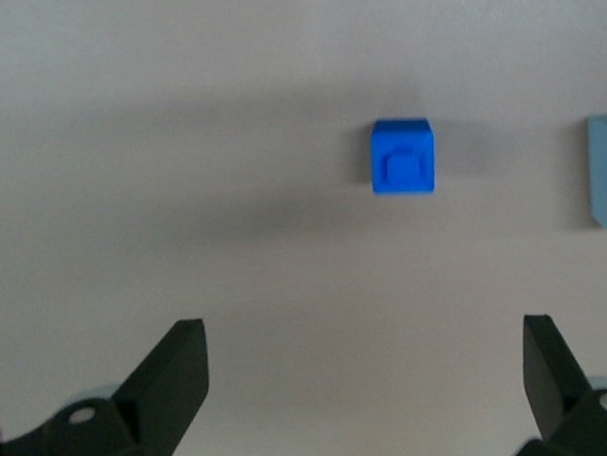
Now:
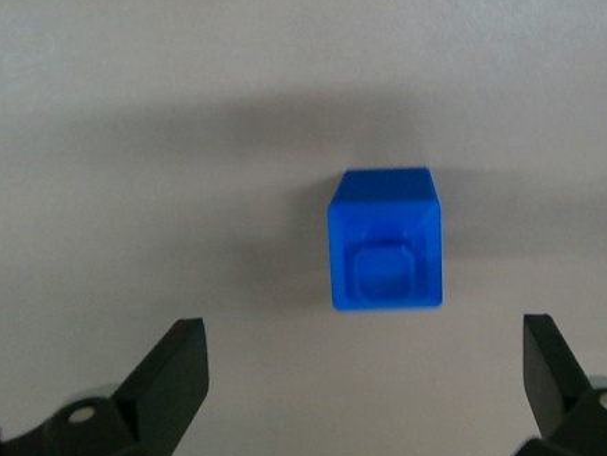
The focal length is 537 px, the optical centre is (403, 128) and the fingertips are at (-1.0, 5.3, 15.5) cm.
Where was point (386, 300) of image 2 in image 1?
[404, 186]
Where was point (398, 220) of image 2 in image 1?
[410, 142]
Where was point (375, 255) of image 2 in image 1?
[398, 160]
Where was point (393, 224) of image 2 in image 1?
[408, 144]
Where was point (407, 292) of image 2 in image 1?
[415, 182]
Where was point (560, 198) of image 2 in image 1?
[508, 138]
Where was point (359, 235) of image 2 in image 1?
[388, 150]
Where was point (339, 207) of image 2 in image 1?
[376, 135]
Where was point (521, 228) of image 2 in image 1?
[484, 157]
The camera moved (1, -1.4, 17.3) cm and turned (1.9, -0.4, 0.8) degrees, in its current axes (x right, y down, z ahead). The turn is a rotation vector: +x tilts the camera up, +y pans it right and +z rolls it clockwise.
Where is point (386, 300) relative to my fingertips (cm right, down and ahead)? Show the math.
Match in image 1: (404, 186)
Lens distortion: small
With the camera's turn undone = (404, 186) rotated by (-1.9, 0.4, -0.8) degrees = (409, 204)
Parallax in y = 204 - 300 = -96 px
Pixels from centre = 204 - 128 = 76 px
Depth = (focal length * move down - pixels from centre * move ahead) / parallax = (537 * (-1.4) - 76 * 17.3) / (-96) = (-751.8 - 1314.8) / (-96) = -2066.6 / (-96) = 21.5 cm
Right of the camera = (x - centre x) * depth / focal length = (386 - 403) * 21.5 / 537 = -0.7 cm
Down from the camera = (y - centre y) * depth / focal length = (300 - 128) * 21.5 / 537 = 6.9 cm
From the fingertips = (right, down, depth) - fingertips = (-0.7, 6.9, 21.5) - (-1.0, 5.3, 15.5) = (0.3, 1.6, 6.0) cm
Between the fingers? no
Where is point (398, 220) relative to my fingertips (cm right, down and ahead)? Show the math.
Match in image 1: (410, 142)
Lens distortion: small
With the camera's turn undone = (410, 142) rotated by (-1.9, 0.4, -0.8) degrees = (414, 160)
Parallax in y = 160 - 220 = -60 px
Pixels from centre = 160 - 128 = 32 px
Depth = (focal length * move down - pixels from centre * move ahead) / parallax = (537 * (-1.4) - 32 * 17.3) / (-60) = (-751.8 - 553.6) / (-60) = -1305.4 / (-60) = 21.8 cm
Right of the camera = (x - centre x) * depth / focal length = (398 - 403) * 21.8 / 537 = -0.2 cm
Down from the camera = (y - centre y) * depth / focal length = (220 - 128) * 21.8 / 537 = 3.7 cm
From the fingertips = (right, down, depth) - fingertips = (-0.2, 3.7, 21.8) - (-1.0, 5.3, 15.5) = (0.8, -1.6, 6.3) cm
Between the fingers? no
